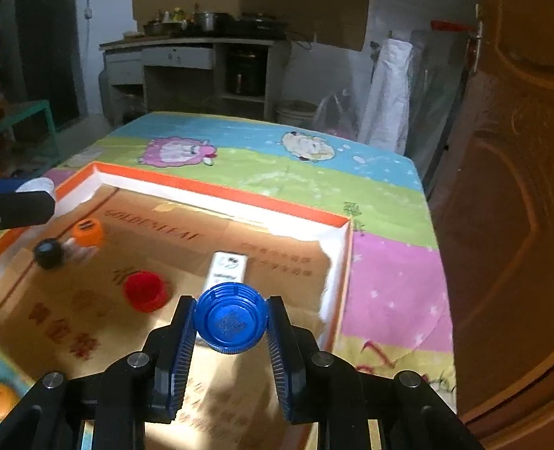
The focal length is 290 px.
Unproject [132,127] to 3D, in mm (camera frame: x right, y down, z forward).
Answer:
(-267, -188, 476)

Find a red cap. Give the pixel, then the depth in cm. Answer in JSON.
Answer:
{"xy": [144, 291], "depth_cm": 18.8}

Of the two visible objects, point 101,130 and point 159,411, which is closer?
point 159,411

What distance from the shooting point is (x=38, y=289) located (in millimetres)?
179

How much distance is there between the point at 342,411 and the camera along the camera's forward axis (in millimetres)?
55

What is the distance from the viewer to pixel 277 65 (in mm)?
1549

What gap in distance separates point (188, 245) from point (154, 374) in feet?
0.62

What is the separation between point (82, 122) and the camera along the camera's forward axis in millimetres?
2140

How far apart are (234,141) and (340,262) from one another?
286 millimetres

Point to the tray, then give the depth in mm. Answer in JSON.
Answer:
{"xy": [229, 192], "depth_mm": 273}

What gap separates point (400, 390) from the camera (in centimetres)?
6.2

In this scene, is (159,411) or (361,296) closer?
(159,411)

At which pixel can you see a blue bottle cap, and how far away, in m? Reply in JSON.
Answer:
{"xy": [230, 323], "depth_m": 0.111}

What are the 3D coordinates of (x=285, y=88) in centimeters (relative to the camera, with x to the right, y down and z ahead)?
(8.9, -96.4, 189.3)

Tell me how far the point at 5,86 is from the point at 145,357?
2.68 meters

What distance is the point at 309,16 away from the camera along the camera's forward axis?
1588mm

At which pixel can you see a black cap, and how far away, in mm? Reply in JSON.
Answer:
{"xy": [49, 253], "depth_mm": 194}

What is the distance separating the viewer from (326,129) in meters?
1.26

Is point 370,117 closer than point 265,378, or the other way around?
point 265,378

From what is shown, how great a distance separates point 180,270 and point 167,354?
0.16 metres

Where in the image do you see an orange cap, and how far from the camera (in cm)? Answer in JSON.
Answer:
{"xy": [87, 233], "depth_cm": 22.0}

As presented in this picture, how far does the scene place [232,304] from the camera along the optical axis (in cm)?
11.5
